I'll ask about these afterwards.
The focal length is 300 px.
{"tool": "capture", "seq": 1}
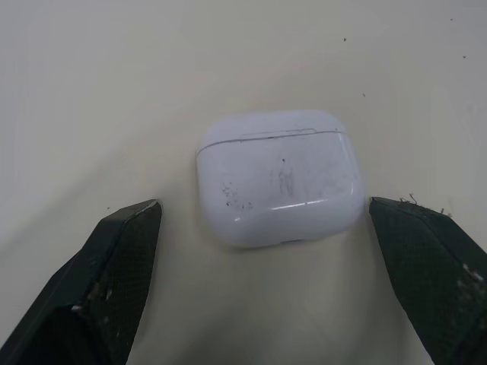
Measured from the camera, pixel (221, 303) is 9.1 cm away.
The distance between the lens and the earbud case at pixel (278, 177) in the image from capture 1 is 8.7 cm.
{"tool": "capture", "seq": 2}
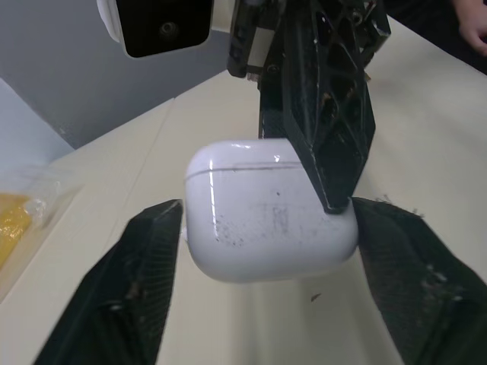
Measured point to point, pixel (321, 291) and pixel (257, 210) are 10.4 cm apart.
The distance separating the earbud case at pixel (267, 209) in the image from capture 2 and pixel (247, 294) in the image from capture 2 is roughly 12.4 cm.
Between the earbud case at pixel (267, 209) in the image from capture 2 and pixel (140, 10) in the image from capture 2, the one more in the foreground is the earbud case at pixel (267, 209) in the image from capture 2.
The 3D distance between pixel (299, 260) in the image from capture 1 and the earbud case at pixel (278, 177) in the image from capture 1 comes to 3.0 cm.
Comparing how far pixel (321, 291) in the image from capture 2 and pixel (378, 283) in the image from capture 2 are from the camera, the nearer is pixel (378, 283) in the image from capture 2.
